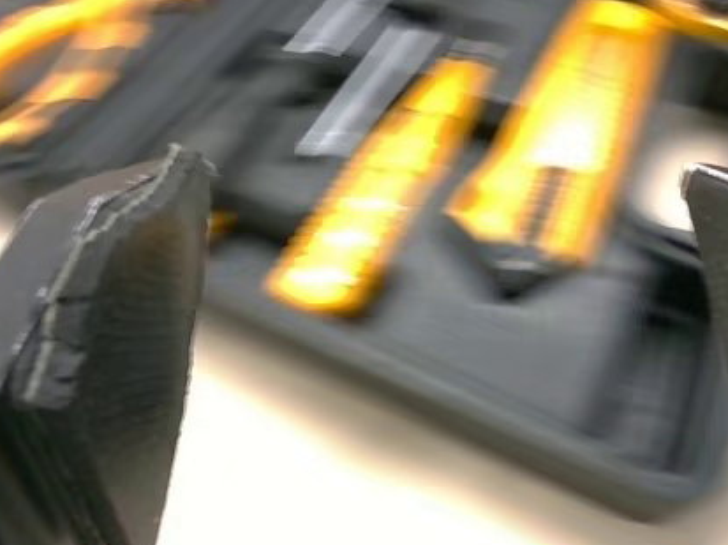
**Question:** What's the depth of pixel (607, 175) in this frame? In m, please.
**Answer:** Around 0.205 metres.

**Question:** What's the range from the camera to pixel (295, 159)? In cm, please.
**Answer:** Around 21.2 centimetres.

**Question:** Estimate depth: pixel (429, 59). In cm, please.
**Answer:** Around 23.3 centimetres.

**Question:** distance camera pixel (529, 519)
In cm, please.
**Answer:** Around 17.3 centimetres.

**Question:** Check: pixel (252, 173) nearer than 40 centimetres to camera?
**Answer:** Yes.

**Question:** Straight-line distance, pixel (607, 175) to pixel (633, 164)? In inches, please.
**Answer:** Around 0.5 inches.

